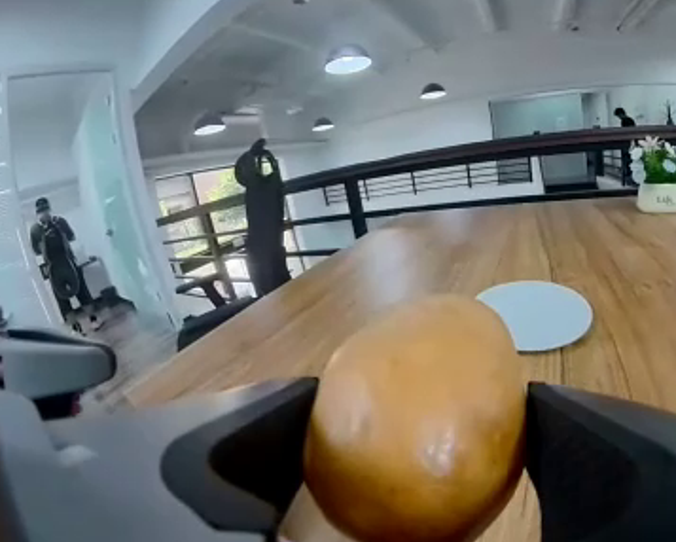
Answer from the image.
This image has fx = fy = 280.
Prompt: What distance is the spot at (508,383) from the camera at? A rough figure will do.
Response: 7 centimetres

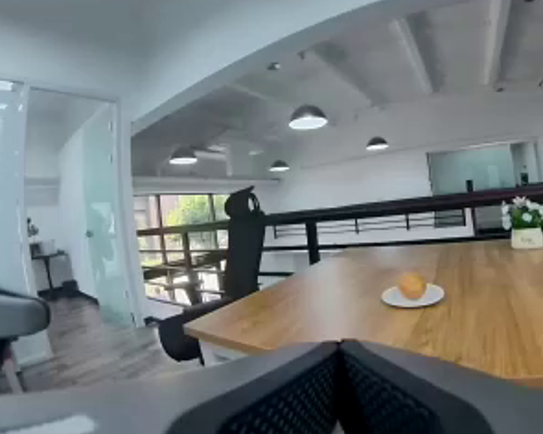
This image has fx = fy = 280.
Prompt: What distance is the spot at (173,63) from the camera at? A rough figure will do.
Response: 245 centimetres

